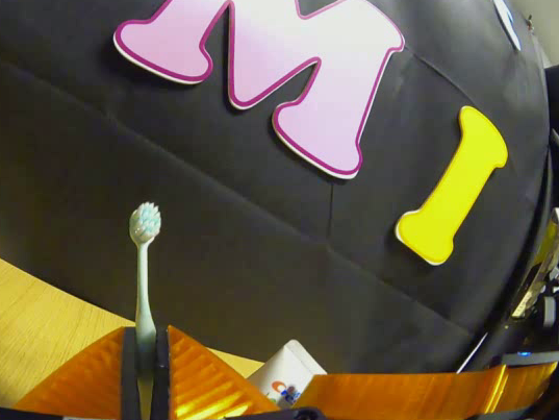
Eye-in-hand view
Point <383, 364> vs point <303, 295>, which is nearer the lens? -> point <303, 295>
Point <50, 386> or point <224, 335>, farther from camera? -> point <224, 335>
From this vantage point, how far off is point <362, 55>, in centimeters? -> 41.9
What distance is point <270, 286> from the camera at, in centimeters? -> 45.1
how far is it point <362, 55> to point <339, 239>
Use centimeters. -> 28.8
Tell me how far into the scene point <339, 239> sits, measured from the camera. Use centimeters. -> 47.2
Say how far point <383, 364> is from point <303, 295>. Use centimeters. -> 34.2
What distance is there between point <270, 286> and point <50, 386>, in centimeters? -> 38.6
